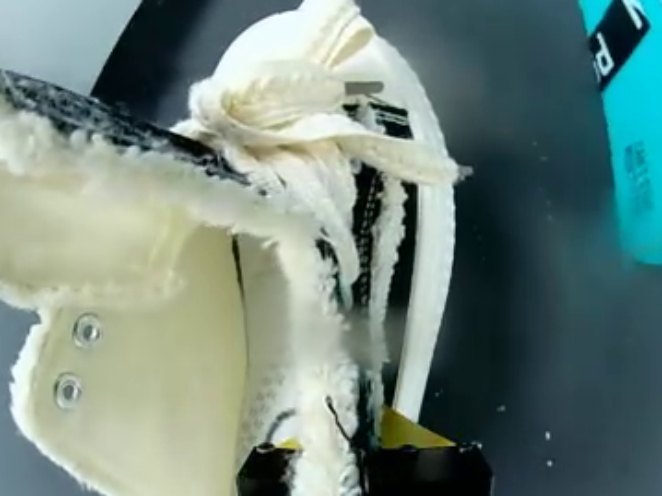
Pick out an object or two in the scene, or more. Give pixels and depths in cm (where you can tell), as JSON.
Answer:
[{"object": "shoe", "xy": [240, 295]}, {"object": "table", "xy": [552, 388], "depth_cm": 19.0}]

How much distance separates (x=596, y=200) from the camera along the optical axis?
21.0cm

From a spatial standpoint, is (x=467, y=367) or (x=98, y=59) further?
(x=98, y=59)

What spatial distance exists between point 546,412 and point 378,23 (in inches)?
11.10

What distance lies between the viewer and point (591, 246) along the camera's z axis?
204 millimetres

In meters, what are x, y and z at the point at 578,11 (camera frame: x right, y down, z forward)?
(0.204, -0.210, 0.240)

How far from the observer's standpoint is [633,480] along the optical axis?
169 millimetres

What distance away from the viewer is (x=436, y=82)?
0.767ft

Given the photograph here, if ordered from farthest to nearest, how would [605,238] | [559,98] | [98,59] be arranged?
[98,59] > [559,98] > [605,238]

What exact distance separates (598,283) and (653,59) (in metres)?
0.15

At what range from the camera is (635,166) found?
0.18m

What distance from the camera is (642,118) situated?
0.568 feet

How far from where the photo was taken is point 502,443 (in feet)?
0.61

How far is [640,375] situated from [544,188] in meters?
0.14

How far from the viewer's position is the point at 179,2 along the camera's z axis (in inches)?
10.67

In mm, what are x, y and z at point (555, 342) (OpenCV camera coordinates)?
(131, 54, 196)

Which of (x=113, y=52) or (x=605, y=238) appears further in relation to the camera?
(x=113, y=52)

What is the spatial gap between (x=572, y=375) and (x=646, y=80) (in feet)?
0.63
